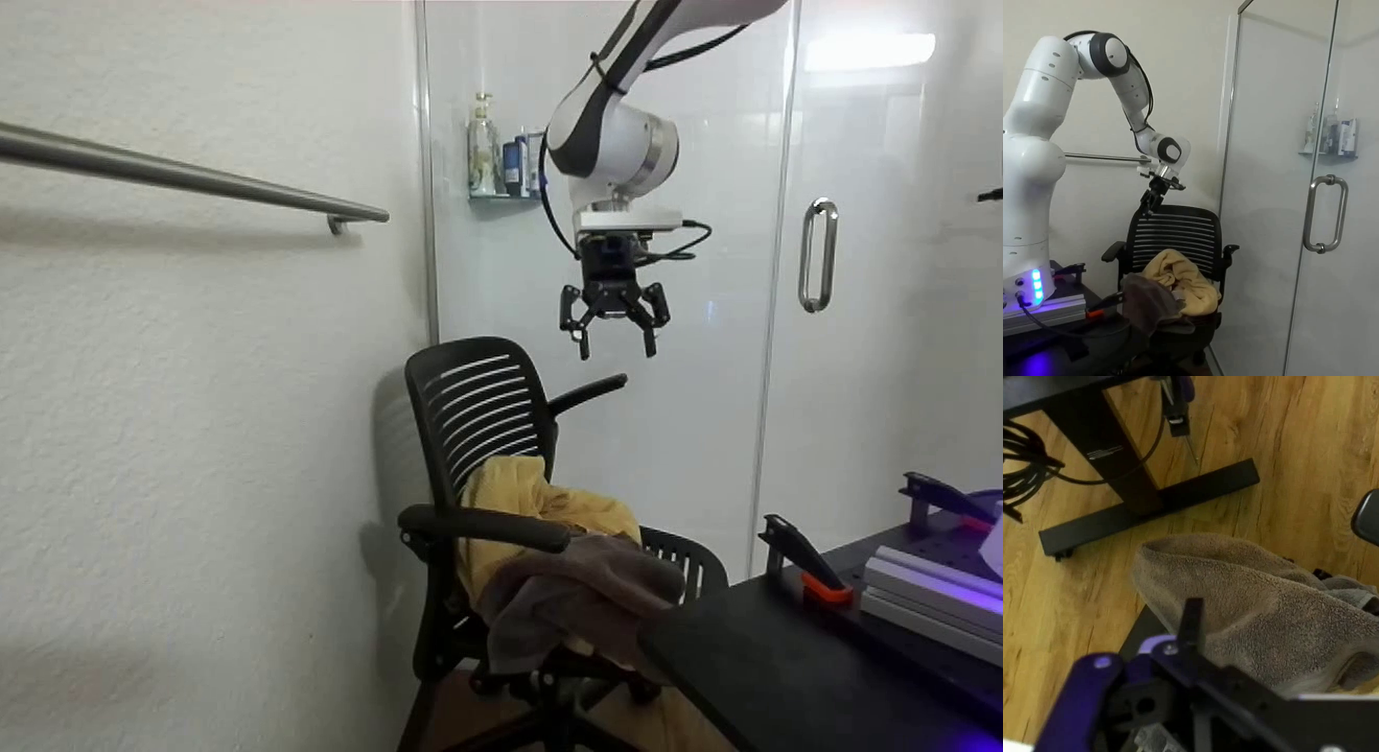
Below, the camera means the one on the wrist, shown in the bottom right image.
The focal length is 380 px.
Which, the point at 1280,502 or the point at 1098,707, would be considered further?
the point at 1280,502

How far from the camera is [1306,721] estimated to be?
7.4cm

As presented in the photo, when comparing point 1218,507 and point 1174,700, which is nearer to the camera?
point 1174,700

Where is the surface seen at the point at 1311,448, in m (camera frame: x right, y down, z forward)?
(0.351, -0.340, 1.084)

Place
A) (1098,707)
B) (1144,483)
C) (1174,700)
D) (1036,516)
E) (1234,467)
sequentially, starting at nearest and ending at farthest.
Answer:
(1098,707) < (1174,700) < (1144,483) < (1234,467) < (1036,516)

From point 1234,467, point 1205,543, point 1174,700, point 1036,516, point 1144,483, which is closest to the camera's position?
point 1174,700

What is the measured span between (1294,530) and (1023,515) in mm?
765

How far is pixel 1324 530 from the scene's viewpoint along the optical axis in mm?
1049

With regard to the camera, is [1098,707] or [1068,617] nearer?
[1098,707]

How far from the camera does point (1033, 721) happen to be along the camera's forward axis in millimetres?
1069

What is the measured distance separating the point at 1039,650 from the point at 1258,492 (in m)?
0.74

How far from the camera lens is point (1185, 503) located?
102.4 cm

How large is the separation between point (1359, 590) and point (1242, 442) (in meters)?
0.75

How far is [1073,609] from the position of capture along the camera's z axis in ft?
3.59

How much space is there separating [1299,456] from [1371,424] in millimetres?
241

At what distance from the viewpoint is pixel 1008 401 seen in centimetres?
38.3

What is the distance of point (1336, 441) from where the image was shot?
3.543 feet

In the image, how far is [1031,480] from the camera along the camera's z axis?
0.56 meters

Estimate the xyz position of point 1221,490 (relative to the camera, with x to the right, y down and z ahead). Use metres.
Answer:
(0.084, -0.197, 1.016)

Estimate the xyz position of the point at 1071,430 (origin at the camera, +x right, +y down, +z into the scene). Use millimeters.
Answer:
(-170, -194, 583)

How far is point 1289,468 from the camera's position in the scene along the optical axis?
108.2 cm

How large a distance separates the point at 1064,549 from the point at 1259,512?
533 millimetres

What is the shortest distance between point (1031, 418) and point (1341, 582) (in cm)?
103.8
